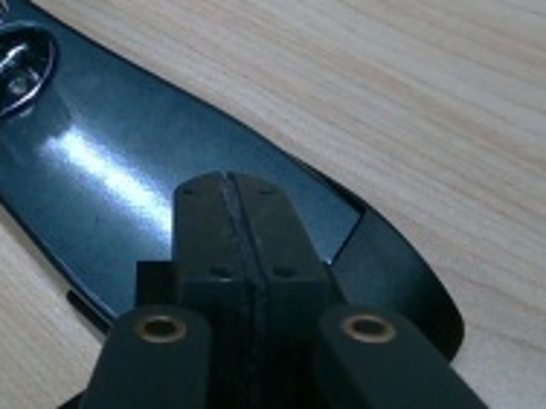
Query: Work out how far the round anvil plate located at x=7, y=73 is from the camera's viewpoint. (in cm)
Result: about 13.5 cm
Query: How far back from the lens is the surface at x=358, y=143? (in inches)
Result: about 5.6 in
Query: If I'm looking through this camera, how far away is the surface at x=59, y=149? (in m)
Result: about 0.132 m
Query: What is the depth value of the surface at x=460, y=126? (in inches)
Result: about 5.7 in
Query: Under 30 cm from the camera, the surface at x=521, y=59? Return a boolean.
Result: true
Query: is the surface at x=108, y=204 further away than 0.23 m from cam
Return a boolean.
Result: false
